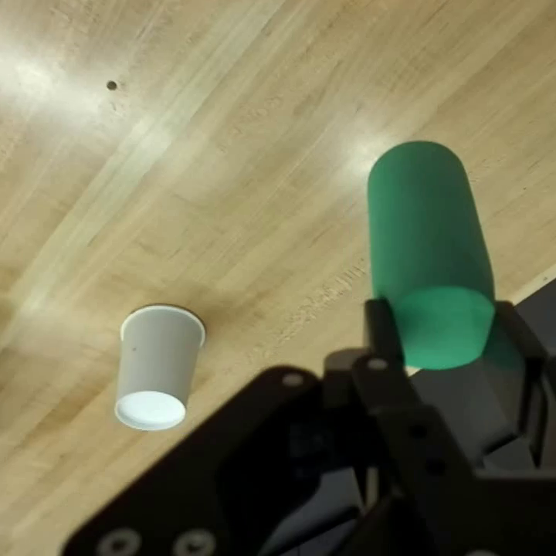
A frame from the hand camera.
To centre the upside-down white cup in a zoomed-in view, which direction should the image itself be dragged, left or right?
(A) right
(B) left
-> A
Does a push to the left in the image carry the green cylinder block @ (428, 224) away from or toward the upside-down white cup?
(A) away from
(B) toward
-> B
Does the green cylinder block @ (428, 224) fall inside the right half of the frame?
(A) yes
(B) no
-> A
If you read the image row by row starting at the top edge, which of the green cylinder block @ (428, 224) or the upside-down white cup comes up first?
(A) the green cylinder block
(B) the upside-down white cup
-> A
